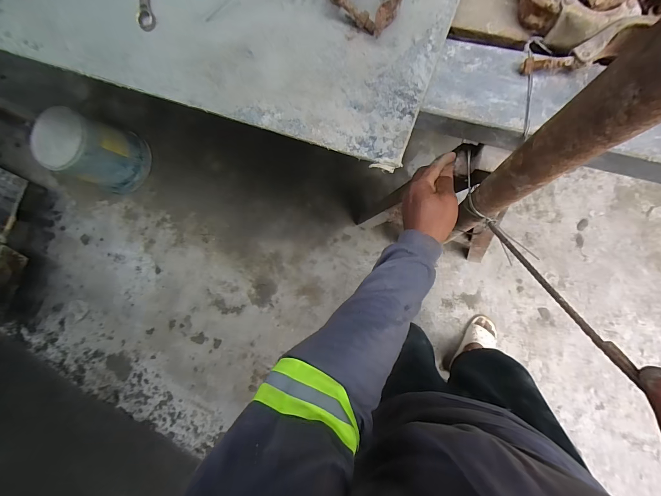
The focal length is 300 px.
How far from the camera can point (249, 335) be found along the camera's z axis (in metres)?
1.37

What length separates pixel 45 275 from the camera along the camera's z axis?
1507 millimetres

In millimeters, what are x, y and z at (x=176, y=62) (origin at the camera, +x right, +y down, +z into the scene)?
(-227, -273, 447)

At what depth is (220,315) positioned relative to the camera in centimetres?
136.4

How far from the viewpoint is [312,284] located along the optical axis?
1.34 meters

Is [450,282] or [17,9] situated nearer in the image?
[17,9]

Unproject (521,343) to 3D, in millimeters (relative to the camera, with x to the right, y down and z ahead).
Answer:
(736, 369, 1169)

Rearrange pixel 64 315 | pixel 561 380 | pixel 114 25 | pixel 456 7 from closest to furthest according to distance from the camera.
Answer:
pixel 456 7 < pixel 114 25 < pixel 561 380 < pixel 64 315

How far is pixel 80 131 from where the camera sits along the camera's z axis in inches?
47.93

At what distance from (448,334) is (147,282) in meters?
1.38

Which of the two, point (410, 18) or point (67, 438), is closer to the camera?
point (410, 18)

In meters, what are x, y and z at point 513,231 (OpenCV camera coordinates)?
(0.702, -0.062, 1.162)

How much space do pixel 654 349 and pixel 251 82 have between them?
59.25 inches

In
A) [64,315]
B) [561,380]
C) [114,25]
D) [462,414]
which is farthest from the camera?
[64,315]

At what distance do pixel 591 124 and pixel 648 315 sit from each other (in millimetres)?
1352

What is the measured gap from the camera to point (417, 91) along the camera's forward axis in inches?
15.13

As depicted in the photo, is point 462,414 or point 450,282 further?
point 450,282

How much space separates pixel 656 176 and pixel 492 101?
20.7 centimetres

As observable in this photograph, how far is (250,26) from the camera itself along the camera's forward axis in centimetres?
42.7

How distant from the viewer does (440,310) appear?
3.957 feet

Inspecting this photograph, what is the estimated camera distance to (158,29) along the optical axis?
18.08 inches

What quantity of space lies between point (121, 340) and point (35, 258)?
60.7 centimetres

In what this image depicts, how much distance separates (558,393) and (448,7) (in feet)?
4.36
